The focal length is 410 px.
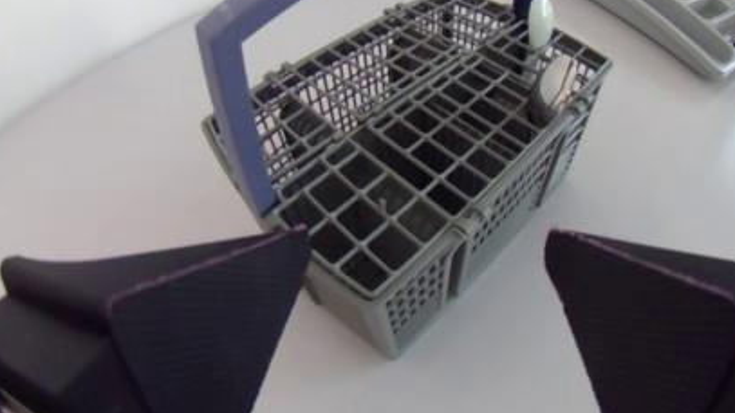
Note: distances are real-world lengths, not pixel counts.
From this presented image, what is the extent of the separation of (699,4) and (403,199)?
60.1 cm

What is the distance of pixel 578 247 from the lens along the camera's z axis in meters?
0.086

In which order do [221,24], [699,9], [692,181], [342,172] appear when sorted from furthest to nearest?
[699,9] → [692,181] → [342,172] → [221,24]

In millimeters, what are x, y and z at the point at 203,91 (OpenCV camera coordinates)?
(-190, -123, 428)

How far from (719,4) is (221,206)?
0.744m

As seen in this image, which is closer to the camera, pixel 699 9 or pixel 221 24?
pixel 221 24

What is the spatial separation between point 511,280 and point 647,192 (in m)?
0.152

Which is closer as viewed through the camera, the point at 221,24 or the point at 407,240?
the point at 221,24

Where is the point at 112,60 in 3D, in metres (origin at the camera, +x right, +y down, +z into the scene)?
(-0.390, -0.195, 0.500)

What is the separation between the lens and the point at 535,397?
0.735ft

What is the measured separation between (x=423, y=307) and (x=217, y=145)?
0.141m

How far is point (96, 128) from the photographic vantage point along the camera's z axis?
1.358ft

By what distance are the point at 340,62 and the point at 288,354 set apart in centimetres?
19.1

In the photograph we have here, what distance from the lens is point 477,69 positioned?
0.224 meters

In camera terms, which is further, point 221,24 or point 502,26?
point 502,26

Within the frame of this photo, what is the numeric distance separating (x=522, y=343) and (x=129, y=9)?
24.70 inches

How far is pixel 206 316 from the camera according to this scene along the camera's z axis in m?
0.067

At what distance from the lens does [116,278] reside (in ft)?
0.181

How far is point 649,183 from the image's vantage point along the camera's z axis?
29.6 cm

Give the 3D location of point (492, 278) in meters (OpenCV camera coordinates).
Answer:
(0.085, 0.052, 0.274)

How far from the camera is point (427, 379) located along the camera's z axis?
0.242 metres

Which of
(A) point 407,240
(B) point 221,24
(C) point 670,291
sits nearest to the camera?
(C) point 670,291

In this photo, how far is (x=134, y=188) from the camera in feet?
1.168
